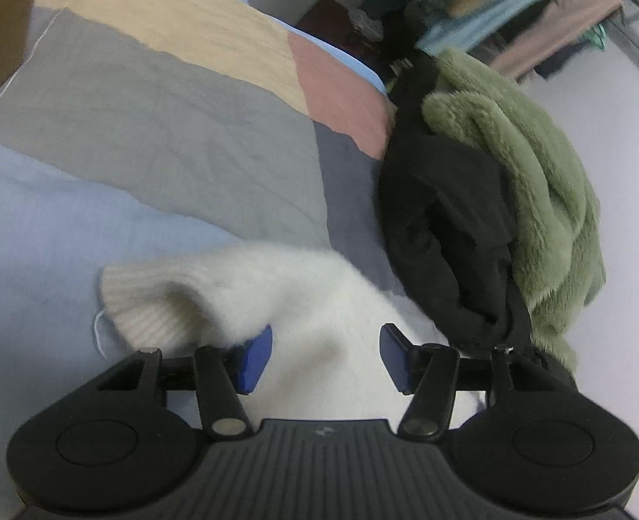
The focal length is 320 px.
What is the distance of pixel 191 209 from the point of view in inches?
6.72

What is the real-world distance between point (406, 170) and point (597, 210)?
442 millimetres

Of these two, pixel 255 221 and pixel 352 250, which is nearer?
pixel 255 221

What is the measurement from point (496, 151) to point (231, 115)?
28.7cm

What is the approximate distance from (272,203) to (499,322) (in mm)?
271

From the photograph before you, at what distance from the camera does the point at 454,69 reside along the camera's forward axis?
1.191ft

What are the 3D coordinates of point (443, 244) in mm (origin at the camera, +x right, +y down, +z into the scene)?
(111, -14, 278)

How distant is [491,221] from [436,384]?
25.5 centimetres

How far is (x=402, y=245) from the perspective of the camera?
278 mm

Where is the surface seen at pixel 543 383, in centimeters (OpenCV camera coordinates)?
(6.3, 3.5, 7.1)

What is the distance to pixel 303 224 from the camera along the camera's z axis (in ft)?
0.75

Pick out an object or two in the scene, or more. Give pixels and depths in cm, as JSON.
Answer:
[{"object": "patchwork bed", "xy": [153, 125], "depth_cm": 17.2}]

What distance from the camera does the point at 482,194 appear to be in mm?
285

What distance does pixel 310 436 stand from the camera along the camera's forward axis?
58 millimetres

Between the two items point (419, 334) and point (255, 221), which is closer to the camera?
point (255, 221)

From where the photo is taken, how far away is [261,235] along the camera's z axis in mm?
199

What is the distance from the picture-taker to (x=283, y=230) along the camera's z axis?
0.701 ft

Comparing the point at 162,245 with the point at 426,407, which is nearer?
the point at 426,407
